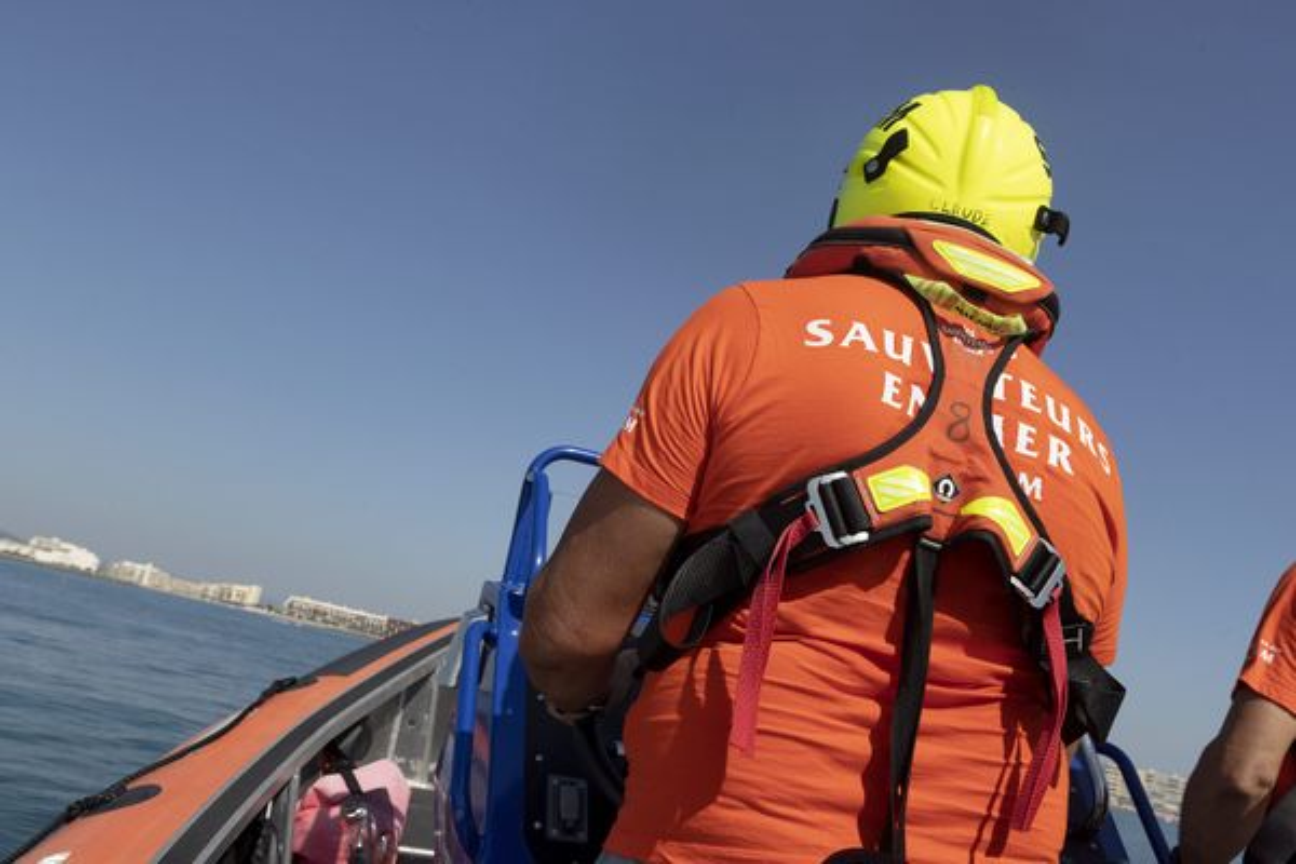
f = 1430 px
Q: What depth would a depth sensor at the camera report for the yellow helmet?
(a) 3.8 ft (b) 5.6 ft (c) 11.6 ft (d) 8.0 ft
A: b
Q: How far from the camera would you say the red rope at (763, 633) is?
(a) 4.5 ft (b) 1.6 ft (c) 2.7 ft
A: a
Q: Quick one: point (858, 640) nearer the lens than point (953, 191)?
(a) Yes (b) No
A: a
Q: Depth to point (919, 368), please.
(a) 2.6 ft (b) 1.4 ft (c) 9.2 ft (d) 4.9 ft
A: d
